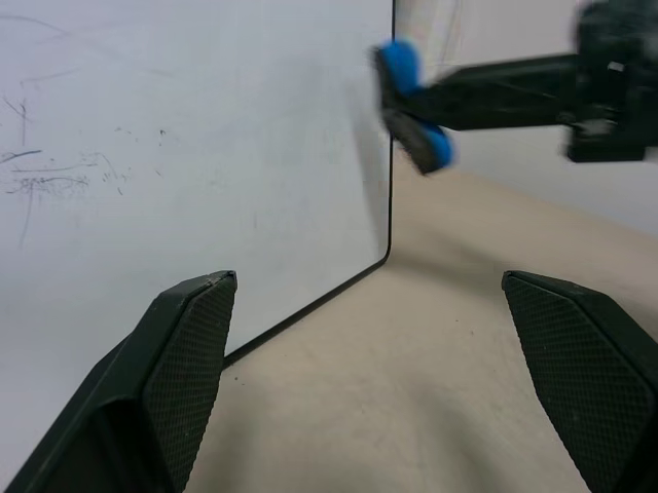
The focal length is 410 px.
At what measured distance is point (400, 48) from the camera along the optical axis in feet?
0.662

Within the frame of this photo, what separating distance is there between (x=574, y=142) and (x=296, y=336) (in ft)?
0.551

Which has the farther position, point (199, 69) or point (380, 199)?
point (380, 199)

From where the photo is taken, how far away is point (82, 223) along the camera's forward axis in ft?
0.424

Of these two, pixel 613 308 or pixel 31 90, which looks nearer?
pixel 613 308

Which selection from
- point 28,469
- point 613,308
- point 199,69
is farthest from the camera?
point 199,69

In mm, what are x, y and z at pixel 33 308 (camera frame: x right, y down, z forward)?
(-89, 18, 120)

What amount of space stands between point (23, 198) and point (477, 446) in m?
0.188

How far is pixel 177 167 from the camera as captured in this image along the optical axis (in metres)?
0.153

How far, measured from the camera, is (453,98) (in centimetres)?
19.8

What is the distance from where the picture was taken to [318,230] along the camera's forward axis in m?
0.234

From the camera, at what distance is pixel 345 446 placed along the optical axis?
0.159m

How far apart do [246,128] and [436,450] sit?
0.517 feet

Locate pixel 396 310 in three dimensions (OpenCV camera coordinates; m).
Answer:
(0.043, 0.040, 0.262)

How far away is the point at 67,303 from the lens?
0.419 ft

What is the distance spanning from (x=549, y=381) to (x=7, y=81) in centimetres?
15.2

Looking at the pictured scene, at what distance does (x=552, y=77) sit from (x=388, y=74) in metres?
0.076

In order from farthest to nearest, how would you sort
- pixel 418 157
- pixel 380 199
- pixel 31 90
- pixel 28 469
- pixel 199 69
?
pixel 380 199 > pixel 418 157 > pixel 199 69 > pixel 31 90 > pixel 28 469

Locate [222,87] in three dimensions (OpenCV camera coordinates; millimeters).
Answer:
(-43, -65, 162)

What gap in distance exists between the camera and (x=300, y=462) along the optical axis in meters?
0.148

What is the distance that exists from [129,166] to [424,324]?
18.7 centimetres

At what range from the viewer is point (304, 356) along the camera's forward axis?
206mm

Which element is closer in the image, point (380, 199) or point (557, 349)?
point (557, 349)
